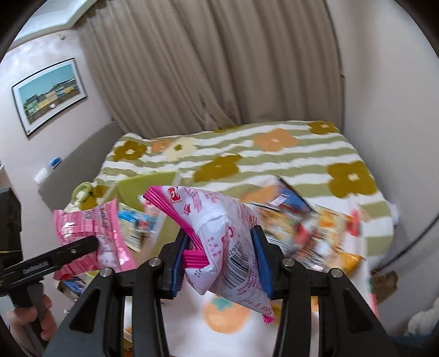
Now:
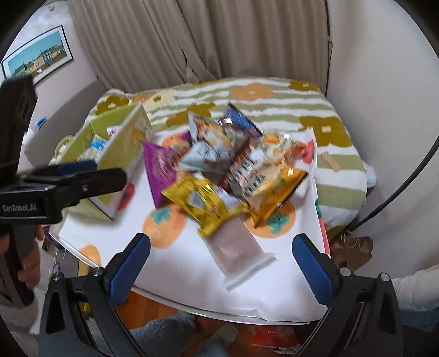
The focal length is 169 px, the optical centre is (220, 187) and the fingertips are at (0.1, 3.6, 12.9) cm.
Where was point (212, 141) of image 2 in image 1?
[280, 236]
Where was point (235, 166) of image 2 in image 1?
[300, 257]
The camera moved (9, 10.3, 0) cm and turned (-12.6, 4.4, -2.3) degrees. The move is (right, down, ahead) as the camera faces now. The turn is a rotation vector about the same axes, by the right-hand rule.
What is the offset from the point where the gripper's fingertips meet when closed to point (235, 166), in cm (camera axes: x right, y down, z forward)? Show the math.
In image 1: (300, 257)
Lens distortion: too large to triangulate
Estimated depth: about 27.7 cm
Right of the camera = (x - centre x) * depth / focal length = (235 - 220) * 27.7 / 169 = 2.5 cm
Down from the camera = (y - centre y) * depth / focal length = (166 - 187) * 27.7 / 169 = -3.4 cm
From the fingertips = (right, down, depth) - fingertips = (2.5, -3.4, 27.7) - (0.1, 3.6, 12.9) = (2.4, -7.0, 14.8) cm
Would the fingertips close on that exact spot? no
